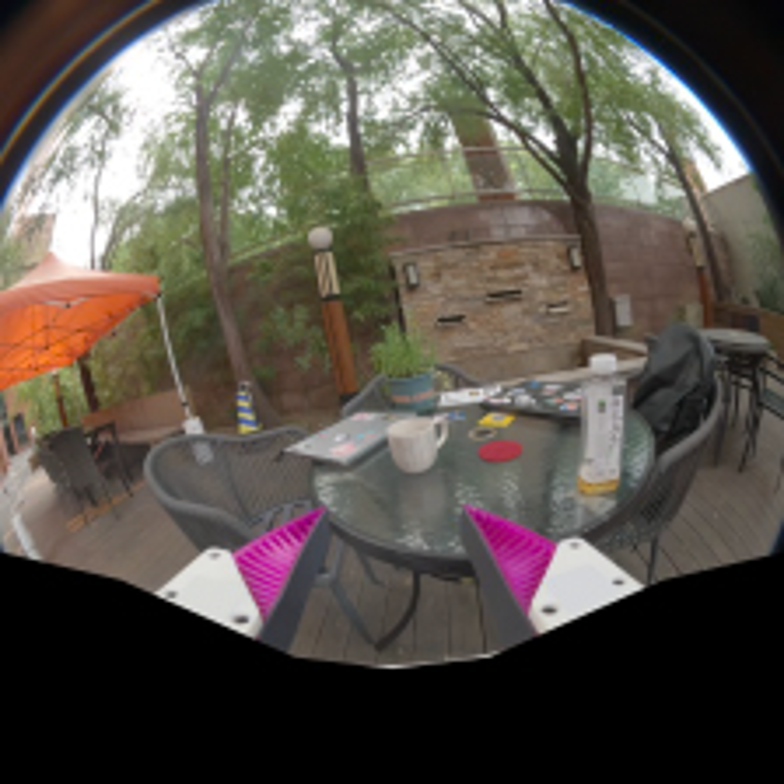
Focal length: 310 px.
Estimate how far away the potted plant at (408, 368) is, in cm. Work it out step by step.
Physical size ≈ 15.5 cm
Edge pixels: (380, 371), (432, 367)
Size in the image = sqrt((432 - 380)^2 + (371 - 367)^2) = 52 px
Depth = focal length * physical size / size in the image = 310 * 15.5 / 52 = 92.4 cm
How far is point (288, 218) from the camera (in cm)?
298.1
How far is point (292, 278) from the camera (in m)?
3.118
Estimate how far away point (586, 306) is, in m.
3.208
